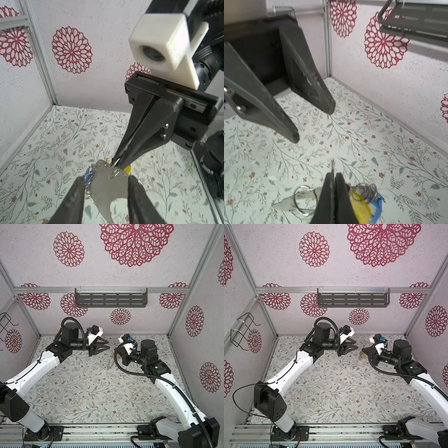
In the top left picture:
Q1. Measure how far the surface at column 129, row 28 and the surface at column 119, row 173 are from each other. Answer in centimeters. Answer in JSON.
A1. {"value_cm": 54.9}

Q2. Find the depth of the surface at column 40, row 209. Answer in centimeters. Answer in JSON.
A2. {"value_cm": 37.3}

Q3. please estimate depth for the surface at column 129, row 28
Answer in centimeters. Answer in JSON.
A3. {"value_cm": 52.0}

Q4. depth of the surface at column 2, row 15
Answer in centimeters. Answer in JSON.
A4. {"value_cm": 43.9}

Q5. Let me know the depth of the surface at column 122, row 124. Answer in centimeters. Answer in JSON.
A5. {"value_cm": 63.3}

Q6. Depth estimate for the surface at column 119, row 173, please. Answer in centimeters. Answer in JSON.
A6. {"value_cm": 13.3}

Q7. ok so the surface at column 122, row 118 and the surface at column 219, row 171, which one is further away from the camera in this shot
Answer in JSON.
A7. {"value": "surface at column 122, row 118"}

Q8. Please estimate how far the surface at column 122, row 118 lies from the surface at column 219, row 171. Answer in centimeters. Answer in JSON.
A8. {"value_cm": 41.2}

